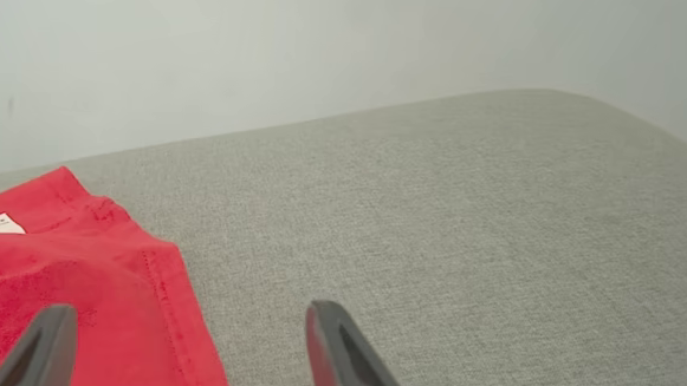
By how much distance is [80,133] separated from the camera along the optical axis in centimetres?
60.9

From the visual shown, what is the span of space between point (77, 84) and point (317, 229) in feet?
1.36

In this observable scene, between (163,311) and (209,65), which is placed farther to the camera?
(209,65)

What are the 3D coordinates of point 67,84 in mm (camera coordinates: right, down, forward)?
(-291, -119, 584)

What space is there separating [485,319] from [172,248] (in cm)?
14.0

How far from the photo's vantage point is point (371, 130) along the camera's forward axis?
441 mm

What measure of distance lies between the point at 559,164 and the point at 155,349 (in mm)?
269

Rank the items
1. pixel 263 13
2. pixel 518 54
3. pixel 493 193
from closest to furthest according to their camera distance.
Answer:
1. pixel 493 193
2. pixel 263 13
3. pixel 518 54

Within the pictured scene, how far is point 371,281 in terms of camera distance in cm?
26.4

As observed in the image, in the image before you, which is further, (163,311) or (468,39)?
(468,39)

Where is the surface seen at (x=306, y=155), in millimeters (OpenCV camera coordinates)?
(-26, -24, 391)

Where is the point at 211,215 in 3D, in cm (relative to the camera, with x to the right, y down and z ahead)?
(-7.3, 1.2, 31.3)

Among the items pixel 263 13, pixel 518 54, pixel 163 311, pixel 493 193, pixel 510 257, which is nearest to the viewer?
pixel 163 311

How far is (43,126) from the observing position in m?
0.59

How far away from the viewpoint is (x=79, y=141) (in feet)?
2.01

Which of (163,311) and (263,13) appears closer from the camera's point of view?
(163,311)

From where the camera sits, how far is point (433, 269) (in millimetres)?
274

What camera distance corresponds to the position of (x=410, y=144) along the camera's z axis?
407 mm

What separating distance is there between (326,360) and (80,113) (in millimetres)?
593

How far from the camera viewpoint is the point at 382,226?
304 millimetres

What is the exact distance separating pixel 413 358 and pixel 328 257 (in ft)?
0.23

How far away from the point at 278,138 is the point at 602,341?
25.5cm

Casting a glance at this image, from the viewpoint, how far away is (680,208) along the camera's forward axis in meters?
0.33
